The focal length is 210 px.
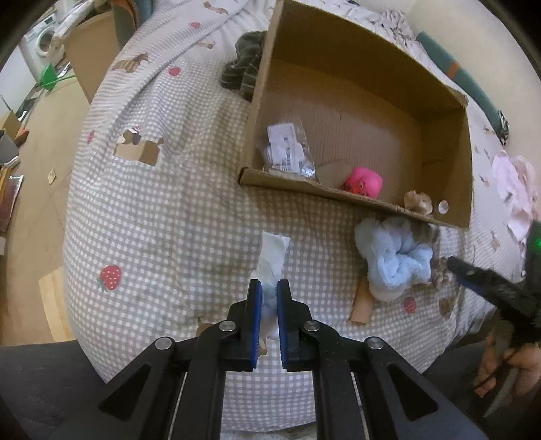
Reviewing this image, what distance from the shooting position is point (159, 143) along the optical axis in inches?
7.24

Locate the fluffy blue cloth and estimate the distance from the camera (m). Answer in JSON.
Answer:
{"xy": [395, 257], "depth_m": 0.170}

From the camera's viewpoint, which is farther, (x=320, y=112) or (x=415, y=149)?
(x=415, y=149)

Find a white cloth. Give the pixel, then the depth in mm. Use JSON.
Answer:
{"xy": [273, 254], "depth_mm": 124}

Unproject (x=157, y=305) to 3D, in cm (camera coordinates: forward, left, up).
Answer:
(15.6, 9.7, -6.5)

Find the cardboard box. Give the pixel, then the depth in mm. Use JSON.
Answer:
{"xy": [354, 198], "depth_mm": 148}

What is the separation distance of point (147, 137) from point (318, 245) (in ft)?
0.708

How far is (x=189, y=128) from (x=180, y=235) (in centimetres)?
13.4

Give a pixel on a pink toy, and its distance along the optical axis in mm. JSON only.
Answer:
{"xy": [363, 183], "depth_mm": 207}

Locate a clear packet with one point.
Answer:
(287, 152)

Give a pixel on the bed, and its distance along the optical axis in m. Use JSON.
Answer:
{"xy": [162, 217], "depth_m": 0.173}

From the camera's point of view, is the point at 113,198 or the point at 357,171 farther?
the point at 357,171

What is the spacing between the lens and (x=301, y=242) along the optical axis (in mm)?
193

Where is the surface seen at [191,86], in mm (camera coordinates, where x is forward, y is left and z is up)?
(229, 109, 204)

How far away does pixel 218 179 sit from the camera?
19.4 cm

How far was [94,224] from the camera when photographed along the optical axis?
0.157 m

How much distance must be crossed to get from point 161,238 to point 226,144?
122mm

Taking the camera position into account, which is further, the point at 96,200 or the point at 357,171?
the point at 357,171

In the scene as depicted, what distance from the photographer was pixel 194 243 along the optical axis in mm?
173

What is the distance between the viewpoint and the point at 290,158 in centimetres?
20.9

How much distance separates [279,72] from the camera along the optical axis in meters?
0.208

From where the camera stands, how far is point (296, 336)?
7.0 centimetres

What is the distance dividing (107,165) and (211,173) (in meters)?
0.128
